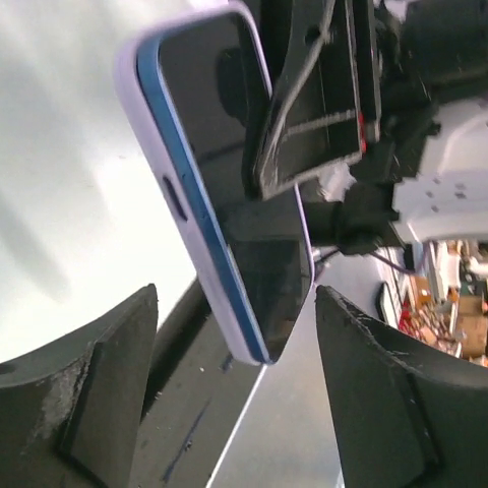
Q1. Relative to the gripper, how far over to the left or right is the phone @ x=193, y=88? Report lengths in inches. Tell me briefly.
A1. 0.6 inches to the left.

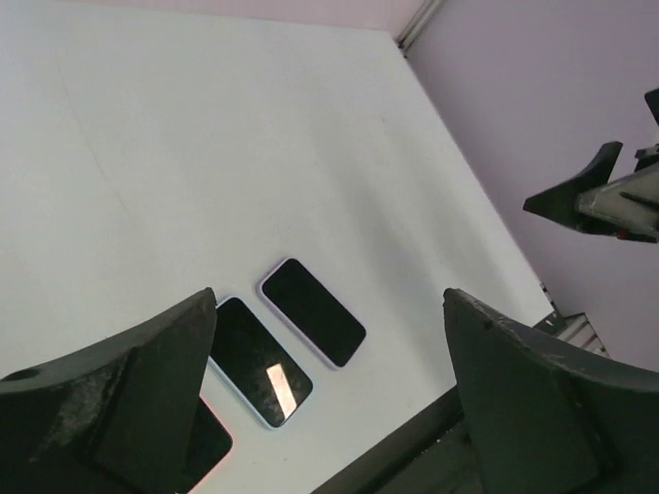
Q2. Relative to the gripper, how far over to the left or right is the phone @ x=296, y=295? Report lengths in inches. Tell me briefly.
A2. 1.7 inches to the left.

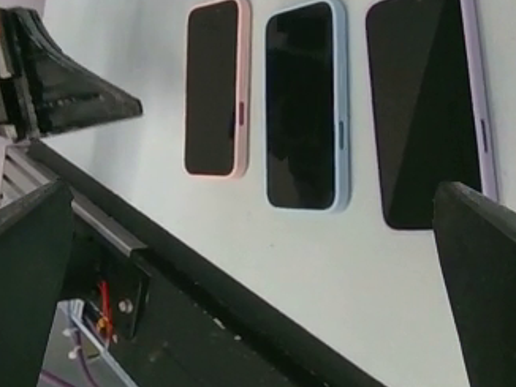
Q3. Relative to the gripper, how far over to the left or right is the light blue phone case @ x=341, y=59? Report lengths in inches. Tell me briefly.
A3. 2.3 inches to the right.

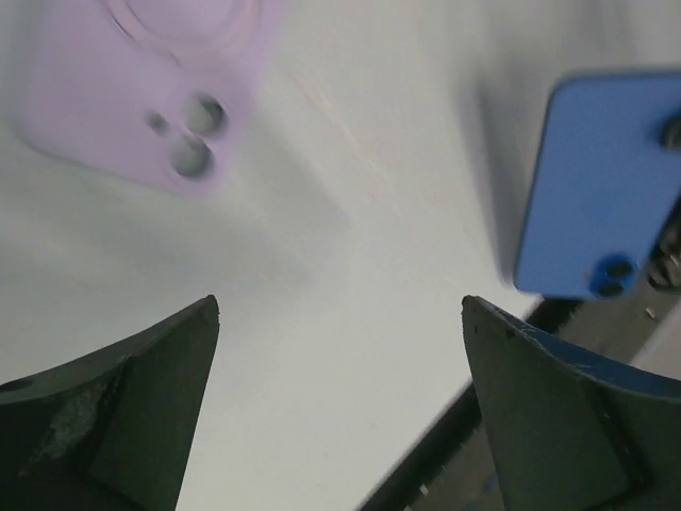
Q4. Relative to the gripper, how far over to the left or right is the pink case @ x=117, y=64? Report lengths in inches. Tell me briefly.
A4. 3.2 inches to the left.

